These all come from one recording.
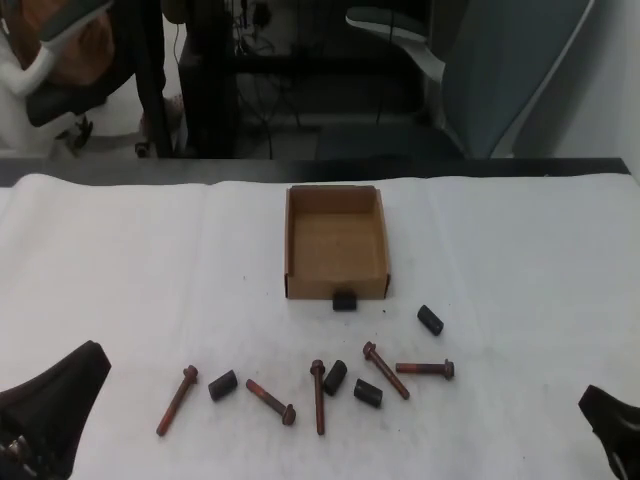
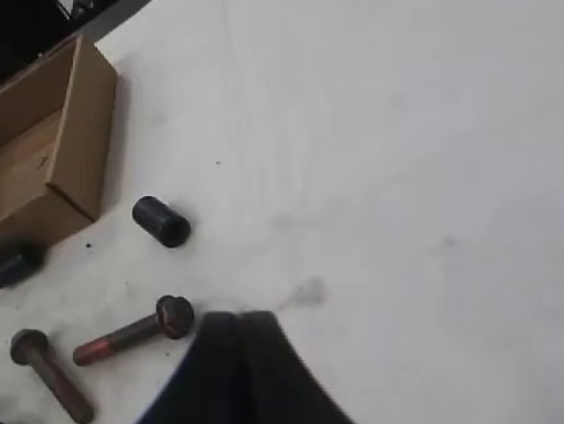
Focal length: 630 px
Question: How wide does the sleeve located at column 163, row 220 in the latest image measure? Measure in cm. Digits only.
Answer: 1.7

